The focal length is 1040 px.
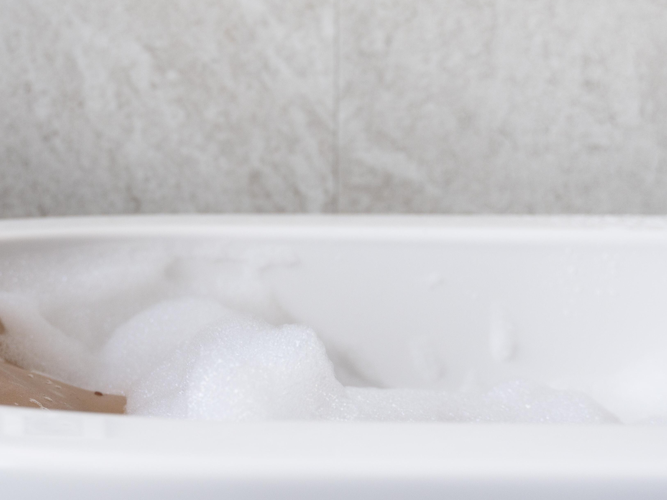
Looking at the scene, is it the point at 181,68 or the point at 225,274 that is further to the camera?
the point at 181,68

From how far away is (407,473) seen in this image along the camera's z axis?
0.39 m

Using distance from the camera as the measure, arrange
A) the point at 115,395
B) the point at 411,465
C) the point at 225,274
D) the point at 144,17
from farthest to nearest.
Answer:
the point at 144,17 > the point at 225,274 > the point at 115,395 > the point at 411,465

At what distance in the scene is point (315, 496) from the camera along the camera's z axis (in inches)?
15.1

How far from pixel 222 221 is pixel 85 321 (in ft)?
0.63

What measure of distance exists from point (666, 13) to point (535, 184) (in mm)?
292

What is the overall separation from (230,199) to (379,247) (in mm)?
442

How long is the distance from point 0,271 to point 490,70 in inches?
31.2

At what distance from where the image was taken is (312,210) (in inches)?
59.8

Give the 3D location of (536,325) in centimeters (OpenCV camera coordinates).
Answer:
(21, 8, 113)

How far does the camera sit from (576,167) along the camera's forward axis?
5.12ft

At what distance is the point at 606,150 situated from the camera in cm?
156

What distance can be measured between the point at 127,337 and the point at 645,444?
0.67 m

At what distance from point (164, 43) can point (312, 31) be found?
0.21 meters

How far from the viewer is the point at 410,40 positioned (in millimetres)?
1490

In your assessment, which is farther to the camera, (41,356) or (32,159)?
(32,159)

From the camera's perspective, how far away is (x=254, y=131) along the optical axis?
148 centimetres

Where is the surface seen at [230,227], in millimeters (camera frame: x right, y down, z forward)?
(-109, -23, 1092)

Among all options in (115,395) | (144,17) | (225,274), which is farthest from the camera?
(144,17)

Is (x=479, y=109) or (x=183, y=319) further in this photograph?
(x=479, y=109)

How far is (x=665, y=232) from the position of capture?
112 centimetres

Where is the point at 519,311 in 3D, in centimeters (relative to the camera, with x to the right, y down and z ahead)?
(19, 6, 113)

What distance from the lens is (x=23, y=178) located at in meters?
1.44
